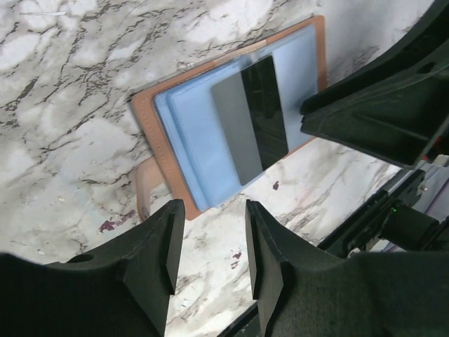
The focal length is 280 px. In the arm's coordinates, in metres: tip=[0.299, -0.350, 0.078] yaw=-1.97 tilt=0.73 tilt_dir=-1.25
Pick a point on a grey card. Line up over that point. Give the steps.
Grey card: at (228, 93)
Spot straight below the gripper: (174, 174)
Gap right in the picture ≈ 0.039 m
Gap up in the picture ≈ 0.051 m
Picture right, in the arm's axes = (cos(yaw), sin(yaw)) = (cos(-1.97), sin(-1.97)) = (-0.389, -0.921)
Picture up, in the arm's axes = (-sin(yaw), cos(yaw)) = (0.921, -0.389)
Move = gap right × picture right + gap up × picture up = 0.039 × (-0.389, -0.921) + 0.051 × (0.921, -0.389) = (0.032, -0.056) m
Goal = tip + move = (0.299, -0.350) + (0.032, -0.056) = (0.331, -0.406) m
Length of the move = √(0.032² + (-0.056)²) = 0.064 m
Lined up before moving (within 0.02 m)? 0.064 ≥ 0.02, so no
